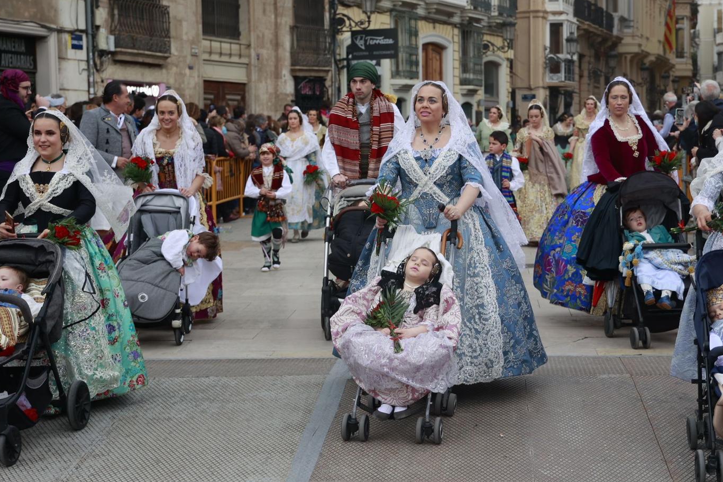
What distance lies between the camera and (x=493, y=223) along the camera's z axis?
687 cm

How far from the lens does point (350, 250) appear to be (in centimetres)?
822

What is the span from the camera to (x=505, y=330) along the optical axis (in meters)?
6.60

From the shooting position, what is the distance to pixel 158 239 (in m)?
8.77

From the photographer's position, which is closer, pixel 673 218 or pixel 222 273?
pixel 673 218

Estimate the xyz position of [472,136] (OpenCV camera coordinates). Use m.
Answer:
(0.67, -0.63, 6.82)

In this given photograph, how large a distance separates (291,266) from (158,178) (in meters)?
3.91

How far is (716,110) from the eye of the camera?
11326 mm

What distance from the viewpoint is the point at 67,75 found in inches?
753

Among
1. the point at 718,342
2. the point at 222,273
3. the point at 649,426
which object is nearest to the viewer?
the point at 718,342

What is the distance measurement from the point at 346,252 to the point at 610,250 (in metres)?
1.92

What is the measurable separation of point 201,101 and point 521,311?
1719cm

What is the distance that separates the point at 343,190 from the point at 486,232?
6.48ft

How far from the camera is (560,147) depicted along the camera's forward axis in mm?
18411

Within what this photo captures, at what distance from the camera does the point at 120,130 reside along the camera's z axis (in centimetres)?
1037

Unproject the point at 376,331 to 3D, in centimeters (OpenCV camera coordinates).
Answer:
(8, 46, 583)

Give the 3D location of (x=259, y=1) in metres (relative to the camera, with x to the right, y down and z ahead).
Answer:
(-2.23, -5.24, 24.87)

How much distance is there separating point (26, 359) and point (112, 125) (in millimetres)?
4777

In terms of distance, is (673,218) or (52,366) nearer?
(52,366)

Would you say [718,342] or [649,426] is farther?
[649,426]

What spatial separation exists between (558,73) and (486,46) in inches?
247

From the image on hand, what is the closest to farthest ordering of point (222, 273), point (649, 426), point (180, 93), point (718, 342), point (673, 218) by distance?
point (718, 342)
point (649, 426)
point (673, 218)
point (222, 273)
point (180, 93)

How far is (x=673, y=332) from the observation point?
8.77 m
